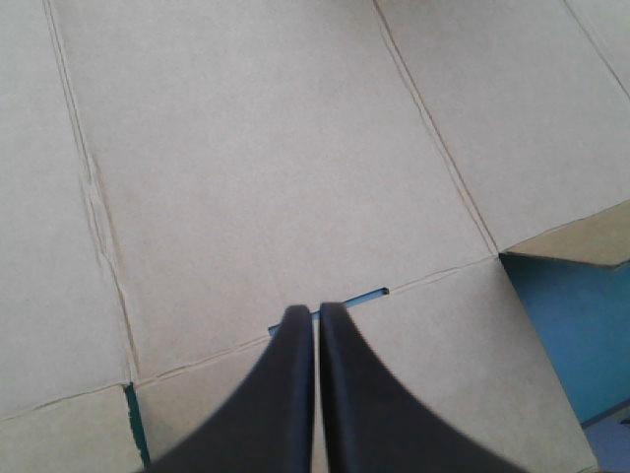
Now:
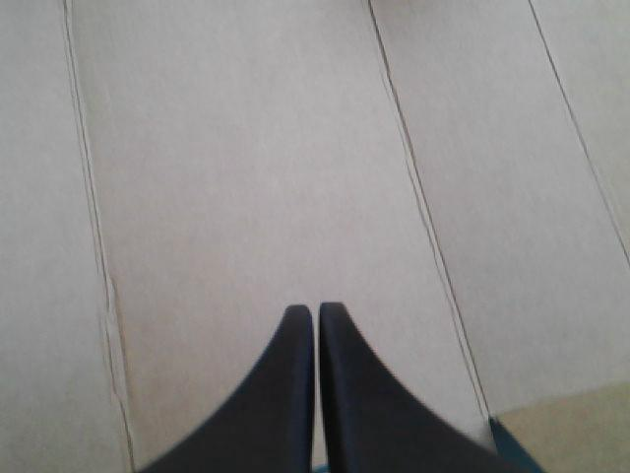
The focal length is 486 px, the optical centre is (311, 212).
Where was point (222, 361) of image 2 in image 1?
[211, 217]
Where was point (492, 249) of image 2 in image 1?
[482, 98]
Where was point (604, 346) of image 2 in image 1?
[616, 180]
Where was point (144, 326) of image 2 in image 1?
[127, 189]
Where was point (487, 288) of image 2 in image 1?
[481, 134]
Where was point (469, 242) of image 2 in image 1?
[456, 93]
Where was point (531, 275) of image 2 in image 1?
[526, 119]
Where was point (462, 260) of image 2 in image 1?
[451, 110]
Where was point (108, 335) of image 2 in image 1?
[92, 199]
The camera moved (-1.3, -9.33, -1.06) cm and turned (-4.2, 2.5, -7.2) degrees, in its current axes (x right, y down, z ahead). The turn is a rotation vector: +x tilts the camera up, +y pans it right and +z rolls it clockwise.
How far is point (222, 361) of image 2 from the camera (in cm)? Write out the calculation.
Same point in image 1: (211, 217)
Lens distortion: small
Without the rotation = (211, 217) rotated by (4.2, -2.5, 7.2) degrees = (191, 167)
Disparity in y = 167 − 361 = -194 px
Pixels from centre = 167 − 212 = -45 px
Depth = (focal length × move down − pixels from centre × move ahead) ÷ disparity = (486 × (-9.33) − (-45) × (-1.06)) ÷ (-194) = (-4534.38 − 47.7) ÷ (-194) = -4582.08 ÷ (-194) = 23.6 cm
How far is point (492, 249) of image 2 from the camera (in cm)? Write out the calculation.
Same point in image 1: (482, 98)
Lens distortion: small
Without the rotation = (482, 98) rotated by (4.2, -2.5, 7.2) degrees = (477, 83)
Disparity in y = 83 − 249 = -166 px
Pixels from centre = 83 − 212 = -129 px
Depth = (focal length × move down − pixels from centre × move ahead) ÷ disparity = (486 × (-9.33) − (-129) × (-1.06)) ÷ (-166) = (-4534.38 − 136.74) ÷ (-166) = -4671.12 ÷ (-166) = 28.1 cm
